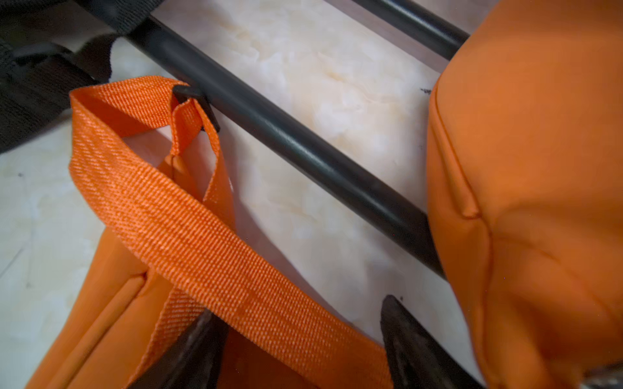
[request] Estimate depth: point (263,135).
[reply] Close to 12.6 centimetres.
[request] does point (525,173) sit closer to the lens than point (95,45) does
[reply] Yep
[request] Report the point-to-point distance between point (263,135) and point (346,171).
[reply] About 5.1 centimetres apart.
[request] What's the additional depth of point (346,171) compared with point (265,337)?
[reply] Just about 4.2 centimetres.
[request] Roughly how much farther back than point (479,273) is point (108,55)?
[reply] Point (108,55) is 3.3 centimetres farther back.
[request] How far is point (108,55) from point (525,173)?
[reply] approx 19.9 centimetres
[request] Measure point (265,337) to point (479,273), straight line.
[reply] They're about 8.3 centimetres apart.
